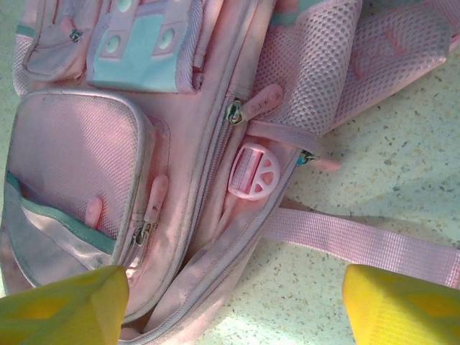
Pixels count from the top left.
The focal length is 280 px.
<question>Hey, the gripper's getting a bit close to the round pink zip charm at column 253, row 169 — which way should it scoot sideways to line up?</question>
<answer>right</answer>
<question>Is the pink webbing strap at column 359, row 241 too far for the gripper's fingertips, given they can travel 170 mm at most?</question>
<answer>nope</answer>
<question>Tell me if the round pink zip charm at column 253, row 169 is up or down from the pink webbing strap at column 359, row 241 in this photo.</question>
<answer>up</answer>
